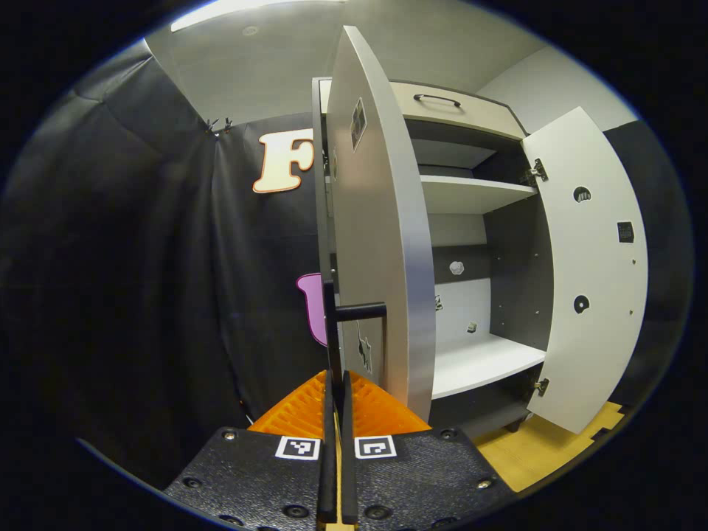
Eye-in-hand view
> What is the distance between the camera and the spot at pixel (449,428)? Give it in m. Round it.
approximately 0.06 m
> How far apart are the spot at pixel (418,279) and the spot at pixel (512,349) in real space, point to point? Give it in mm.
approximately 594 mm
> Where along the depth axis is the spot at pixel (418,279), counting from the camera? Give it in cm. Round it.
approximately 11 cm
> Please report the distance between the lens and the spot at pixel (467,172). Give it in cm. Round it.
approximately 67 cm
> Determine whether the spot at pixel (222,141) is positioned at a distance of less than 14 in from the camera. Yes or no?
no
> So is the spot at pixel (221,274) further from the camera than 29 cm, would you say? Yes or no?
yes
